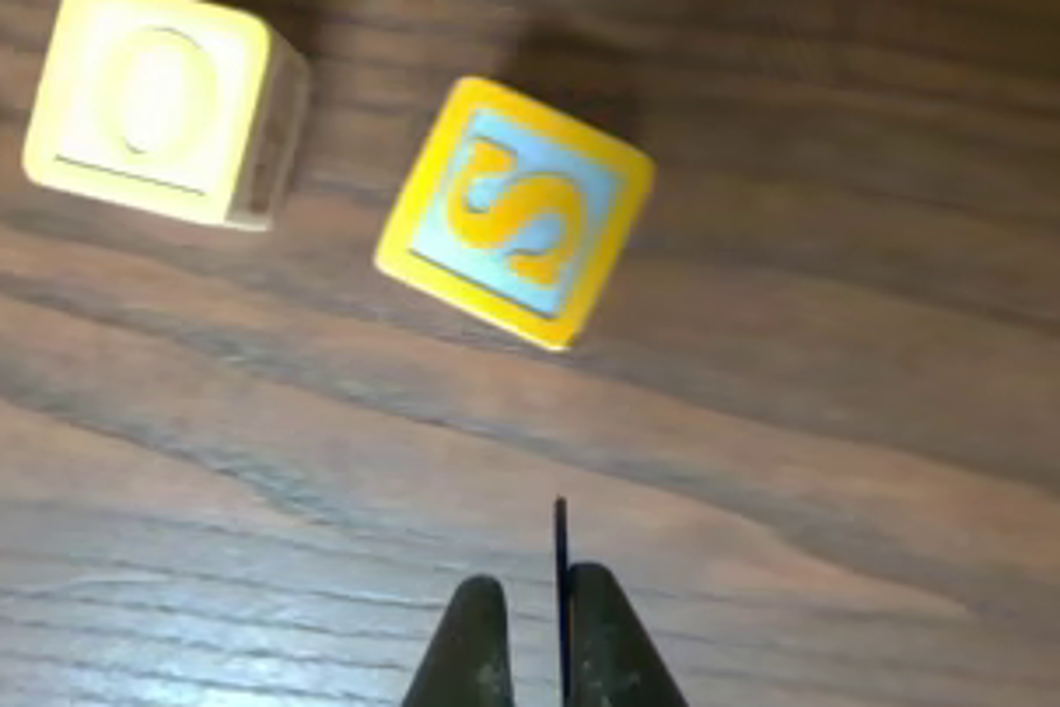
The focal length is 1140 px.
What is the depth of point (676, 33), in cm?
18.6
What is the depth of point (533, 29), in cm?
18.7
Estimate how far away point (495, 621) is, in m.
0.083
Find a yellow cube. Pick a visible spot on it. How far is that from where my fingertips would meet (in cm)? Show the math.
Where the fingertips would meet: at (503, 674), depth ≈ 9.5 cm
Yellow cube: at (530, 190), depth ≈ 15.5 cm
Forward = object depth - fingertip depth = 15.5 - 9.5 = 6.0 cm
Right of the fingertips ≈ 0.3 cm
Down from the fingertips ≈ -4.4 cm
Distance = sqrt(forward^2 + right^2 + down^2) = sqrt(6.0^2 + 0.3^2 + (-4.4)^2) = 7.4 cm
